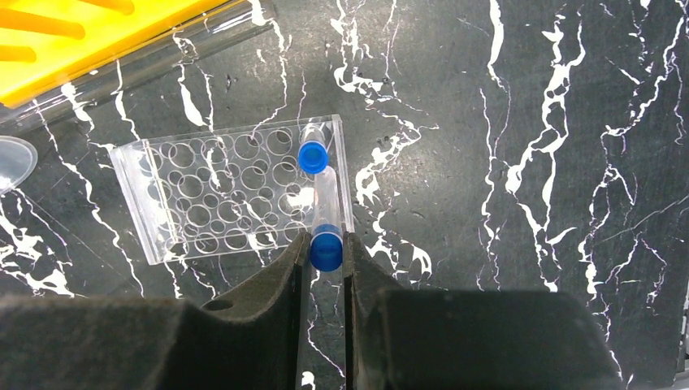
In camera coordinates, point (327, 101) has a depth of 0.23 metres.
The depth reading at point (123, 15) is 0.19 metres.
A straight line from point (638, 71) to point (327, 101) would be 0.21 metres long.
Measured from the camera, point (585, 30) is 0.22 metres away.
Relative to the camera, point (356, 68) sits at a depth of 0.22 metres.
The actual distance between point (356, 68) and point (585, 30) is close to 0.15 metres.
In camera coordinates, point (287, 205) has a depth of 0.25 metres.
